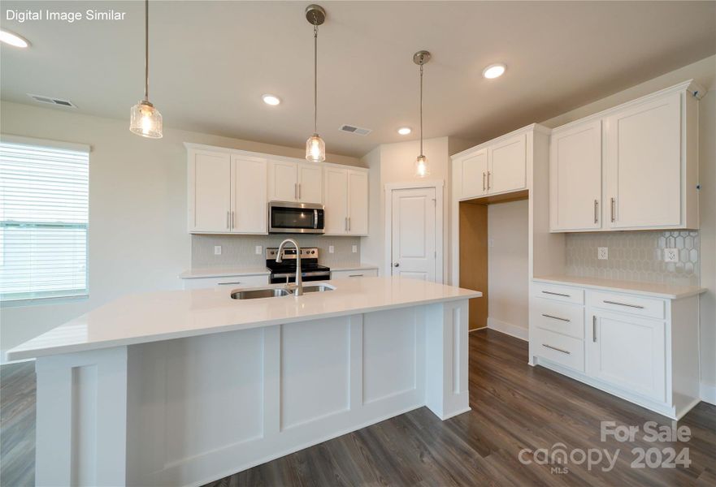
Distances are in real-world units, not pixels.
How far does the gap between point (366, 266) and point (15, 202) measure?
3.97m

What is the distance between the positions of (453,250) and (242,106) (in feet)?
9.95

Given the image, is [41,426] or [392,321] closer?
[41,426]

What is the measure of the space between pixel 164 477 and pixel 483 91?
11.8 ft

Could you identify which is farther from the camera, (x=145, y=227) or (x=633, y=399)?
(x=145, y=227)

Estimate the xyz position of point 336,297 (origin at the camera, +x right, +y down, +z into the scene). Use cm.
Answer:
(-14, 36, 175)

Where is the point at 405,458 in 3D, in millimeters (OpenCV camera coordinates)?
(282, 1264, 1561)

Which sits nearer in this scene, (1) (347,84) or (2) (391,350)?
(2) (391,350)

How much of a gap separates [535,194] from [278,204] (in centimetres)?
298

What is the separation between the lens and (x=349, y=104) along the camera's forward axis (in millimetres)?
2785

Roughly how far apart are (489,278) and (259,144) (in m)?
3.84

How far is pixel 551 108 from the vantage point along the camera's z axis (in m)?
2.84

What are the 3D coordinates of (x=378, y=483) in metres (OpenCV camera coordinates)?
(0.11, 1.26, 1.39)

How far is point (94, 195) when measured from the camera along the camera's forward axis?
3.03 metres

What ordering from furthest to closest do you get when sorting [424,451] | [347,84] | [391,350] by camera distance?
[347,84] > [391,350] > [424,451]

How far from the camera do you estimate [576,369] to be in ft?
7.77

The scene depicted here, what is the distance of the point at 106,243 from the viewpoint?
10.1 feet

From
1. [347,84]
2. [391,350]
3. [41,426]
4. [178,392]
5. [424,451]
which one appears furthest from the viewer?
[347,84]

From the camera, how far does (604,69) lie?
2.20 metres

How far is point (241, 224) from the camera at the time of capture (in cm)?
341

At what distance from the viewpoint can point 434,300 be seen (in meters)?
1.71

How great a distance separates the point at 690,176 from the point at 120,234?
5.46 metres

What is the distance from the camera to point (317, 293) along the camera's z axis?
6.24ft
